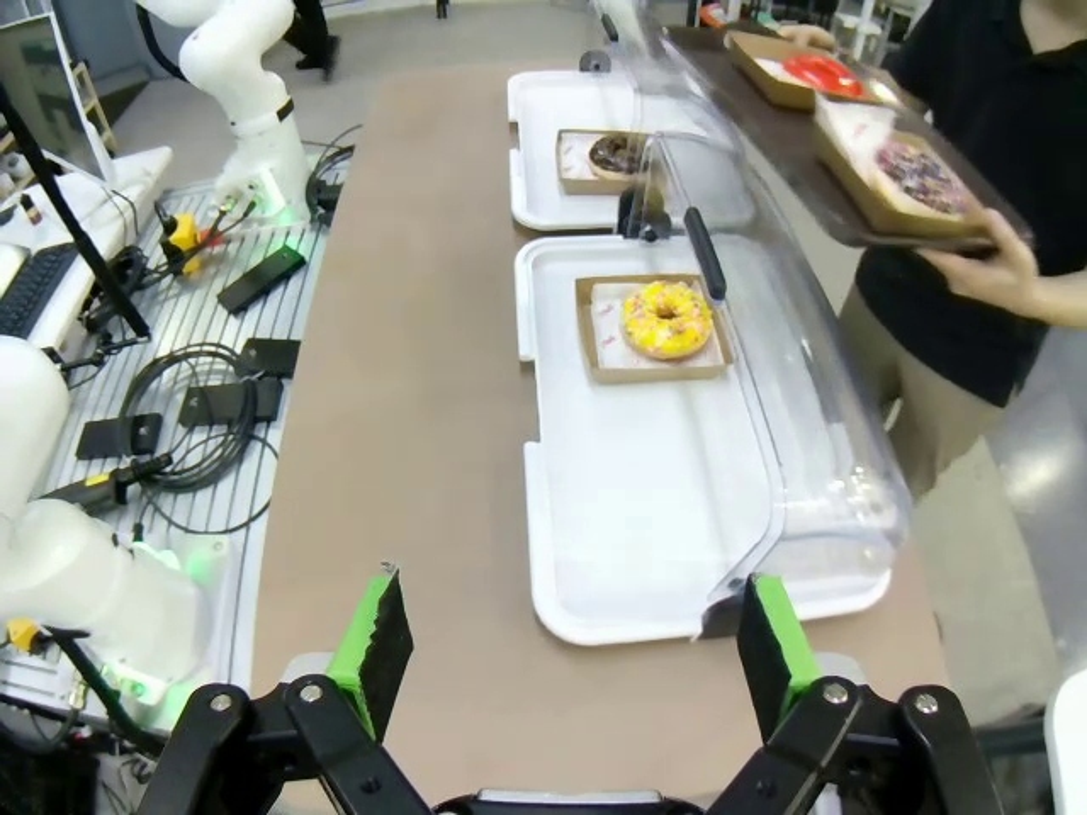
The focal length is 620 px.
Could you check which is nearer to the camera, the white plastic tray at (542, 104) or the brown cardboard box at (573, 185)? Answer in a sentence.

For the white plastic tray at (542, 104) versus the brown cardboard box at (573, 185), closer to the camera is the brown cardboard box.

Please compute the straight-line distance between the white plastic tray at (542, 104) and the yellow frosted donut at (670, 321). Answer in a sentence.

From the white plastic tray at (542, 104) to the yellow frosted donut at (670, 321) it is 21.2 inches.

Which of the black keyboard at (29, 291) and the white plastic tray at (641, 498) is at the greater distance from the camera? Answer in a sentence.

Ranking the black keyboard at (29, 291) and the white plastic tray at (641, 498) by depth, the farther comes out as the black keyboard.

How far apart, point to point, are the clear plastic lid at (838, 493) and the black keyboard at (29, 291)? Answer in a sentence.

The clear plastic lid at (838, 493) and the black keyboard at (29, 291) are 49.1 inches apart.

